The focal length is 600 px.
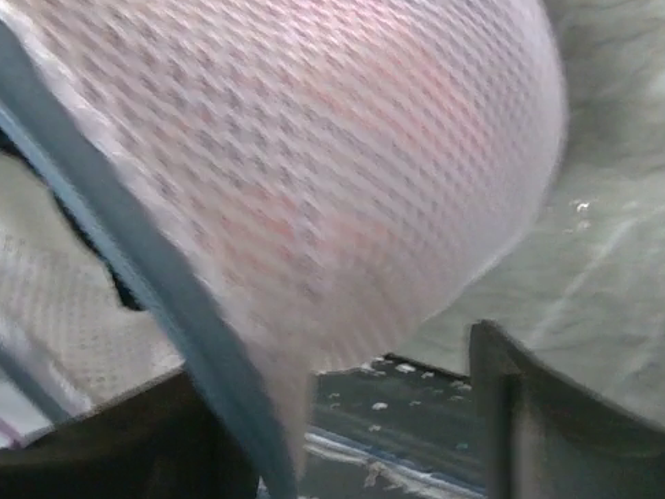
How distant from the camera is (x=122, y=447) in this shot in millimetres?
75

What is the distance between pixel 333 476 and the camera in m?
0.317

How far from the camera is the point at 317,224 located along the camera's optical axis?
0.093 meters

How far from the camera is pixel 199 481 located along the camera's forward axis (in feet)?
0.311

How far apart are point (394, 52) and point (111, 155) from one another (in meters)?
0.051

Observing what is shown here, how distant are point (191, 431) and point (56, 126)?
4.7 cm

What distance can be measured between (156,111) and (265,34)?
0.021 m

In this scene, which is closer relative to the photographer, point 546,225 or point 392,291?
point 392,291

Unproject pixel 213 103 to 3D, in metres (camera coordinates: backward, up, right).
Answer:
(-0.084, 0.020, -0.016)

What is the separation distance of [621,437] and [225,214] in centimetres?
5.9

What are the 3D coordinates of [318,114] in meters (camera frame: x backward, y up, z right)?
(-0.093, 0.021, -0.002)

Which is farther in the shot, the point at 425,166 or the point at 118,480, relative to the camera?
the point at 425,166

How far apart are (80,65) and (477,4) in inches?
2.95

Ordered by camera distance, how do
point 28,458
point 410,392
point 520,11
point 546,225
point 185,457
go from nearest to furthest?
1. point 28,458
2. point 185,457
3. point 520,11
4. point 546,225
5. point 410,392

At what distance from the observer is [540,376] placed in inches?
3.90

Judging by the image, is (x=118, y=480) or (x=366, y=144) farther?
(x=366, y=144)

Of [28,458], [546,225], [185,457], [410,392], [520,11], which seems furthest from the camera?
[410,392]

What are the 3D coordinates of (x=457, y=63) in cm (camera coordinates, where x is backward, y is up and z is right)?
(-11.0, 3.5, 2.4)

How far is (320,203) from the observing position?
0.304 feet

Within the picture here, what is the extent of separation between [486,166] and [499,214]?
13 millimetres

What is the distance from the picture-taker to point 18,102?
73mm

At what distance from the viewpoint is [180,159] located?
0.081 meters

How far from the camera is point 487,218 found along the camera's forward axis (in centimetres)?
12.2
